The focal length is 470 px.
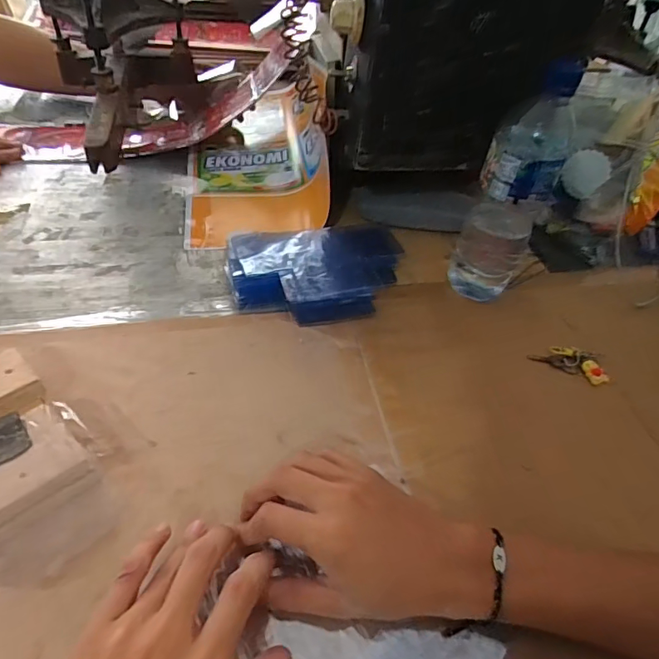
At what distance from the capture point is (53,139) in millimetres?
689

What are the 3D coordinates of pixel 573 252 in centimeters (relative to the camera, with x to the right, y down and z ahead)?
(30.0, -9.5, 57.7)

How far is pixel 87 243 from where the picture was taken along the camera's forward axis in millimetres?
524

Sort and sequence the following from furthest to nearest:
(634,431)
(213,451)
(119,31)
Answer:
(119,31) > (634,431) > (213,451)

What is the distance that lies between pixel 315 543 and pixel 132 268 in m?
0.364

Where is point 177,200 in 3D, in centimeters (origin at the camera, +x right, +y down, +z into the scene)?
(-19.5, -16.5, 60.0)

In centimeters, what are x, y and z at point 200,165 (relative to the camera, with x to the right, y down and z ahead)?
(-18.5, -23.5, 67.3)

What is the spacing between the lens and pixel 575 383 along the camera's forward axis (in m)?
0.429

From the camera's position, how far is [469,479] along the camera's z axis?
35.2cm

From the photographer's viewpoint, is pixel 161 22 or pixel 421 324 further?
pixel 161 22

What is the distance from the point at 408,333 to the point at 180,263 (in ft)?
0.846

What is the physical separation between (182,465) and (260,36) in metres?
0.578

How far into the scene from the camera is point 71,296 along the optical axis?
46.3cm

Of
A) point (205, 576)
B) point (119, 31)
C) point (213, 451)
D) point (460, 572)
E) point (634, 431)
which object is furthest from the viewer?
point (119, 31)

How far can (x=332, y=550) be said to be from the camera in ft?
0.854

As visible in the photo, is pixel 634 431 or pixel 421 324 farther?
pixel 421 324

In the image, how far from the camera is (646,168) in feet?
2.034

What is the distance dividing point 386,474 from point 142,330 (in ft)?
0.835

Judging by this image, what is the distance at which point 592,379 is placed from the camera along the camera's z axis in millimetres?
430

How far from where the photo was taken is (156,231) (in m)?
0.550

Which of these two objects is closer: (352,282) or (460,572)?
(460,572)

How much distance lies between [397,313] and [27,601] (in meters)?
0.373

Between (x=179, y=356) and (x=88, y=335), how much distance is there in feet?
0.290
